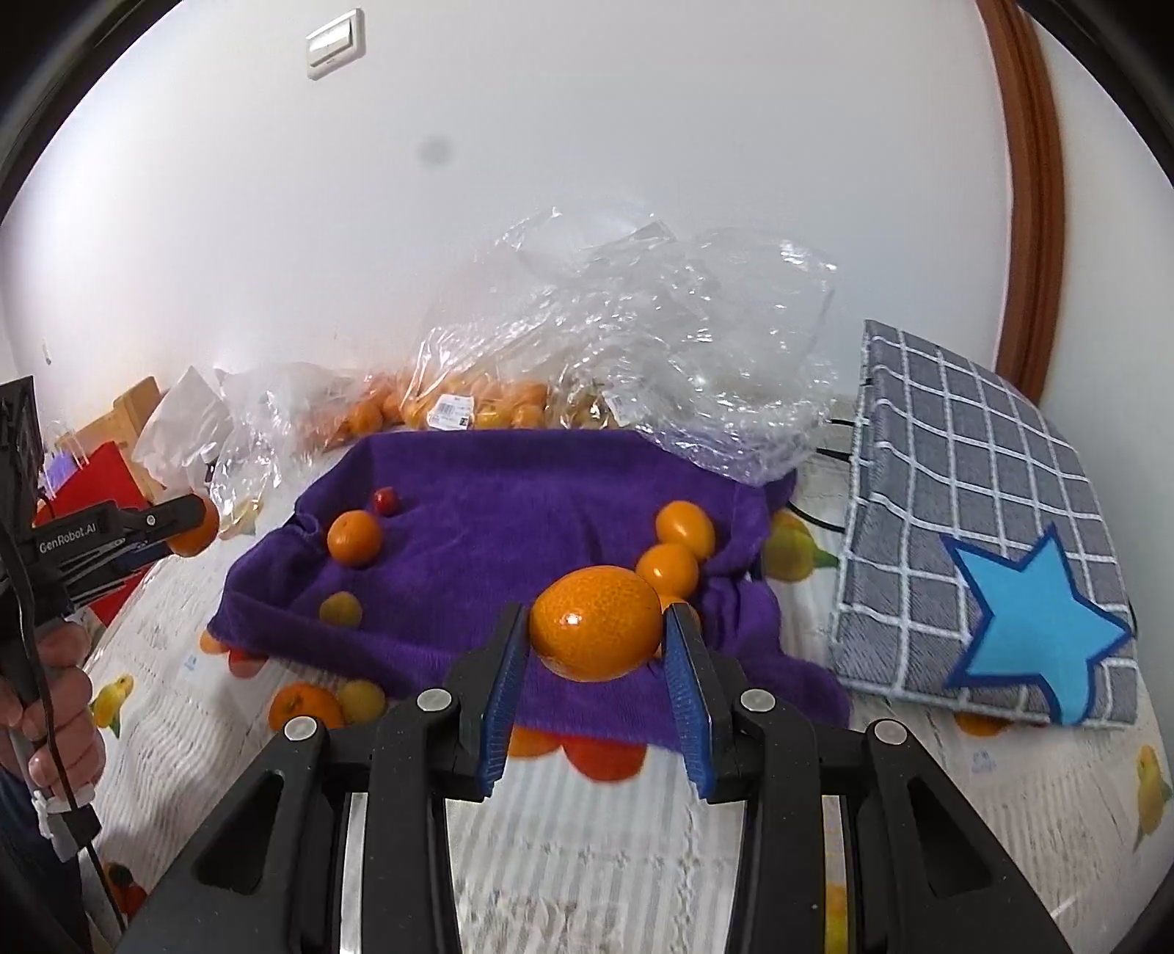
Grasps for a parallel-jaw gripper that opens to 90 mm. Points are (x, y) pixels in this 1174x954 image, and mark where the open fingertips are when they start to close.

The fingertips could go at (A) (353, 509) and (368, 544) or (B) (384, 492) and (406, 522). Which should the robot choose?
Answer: B

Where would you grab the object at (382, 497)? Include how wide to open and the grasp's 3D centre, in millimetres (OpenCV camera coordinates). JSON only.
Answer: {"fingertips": [[357, 517], [423, 500]], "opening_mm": 59, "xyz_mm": [-164, 7, 333]}

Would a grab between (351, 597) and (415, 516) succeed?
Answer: No

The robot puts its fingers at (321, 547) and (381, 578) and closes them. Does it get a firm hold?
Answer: No

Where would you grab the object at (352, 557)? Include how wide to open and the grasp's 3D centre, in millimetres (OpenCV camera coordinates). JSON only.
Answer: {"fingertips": [[329, 591], [390, 513]], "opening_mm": 82, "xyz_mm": [-169, 36, 294]}

